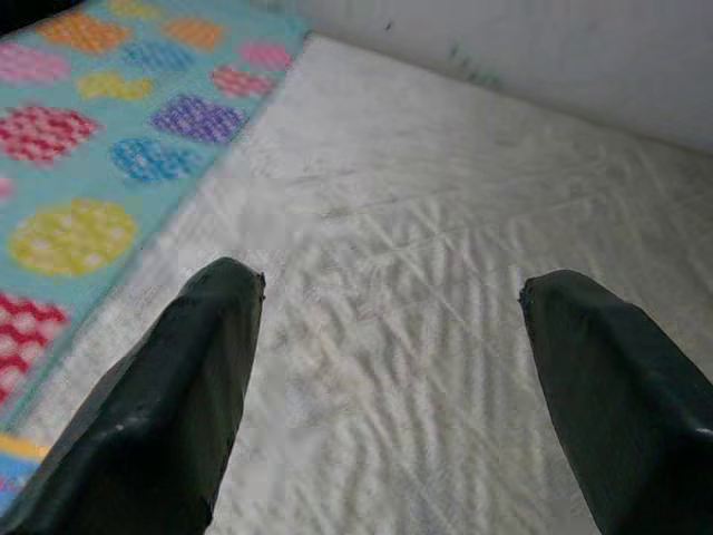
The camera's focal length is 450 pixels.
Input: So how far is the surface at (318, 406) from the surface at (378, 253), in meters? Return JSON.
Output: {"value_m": 0.249}
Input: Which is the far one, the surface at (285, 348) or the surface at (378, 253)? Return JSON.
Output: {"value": "surface at (378, 253)"}
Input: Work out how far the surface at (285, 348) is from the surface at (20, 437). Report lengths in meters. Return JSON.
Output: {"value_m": 0.236}
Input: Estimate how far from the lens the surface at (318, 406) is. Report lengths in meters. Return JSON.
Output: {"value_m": 0.453}
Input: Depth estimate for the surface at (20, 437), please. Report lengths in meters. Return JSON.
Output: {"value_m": 0.369}
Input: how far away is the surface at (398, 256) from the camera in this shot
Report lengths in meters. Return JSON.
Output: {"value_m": 0.638}
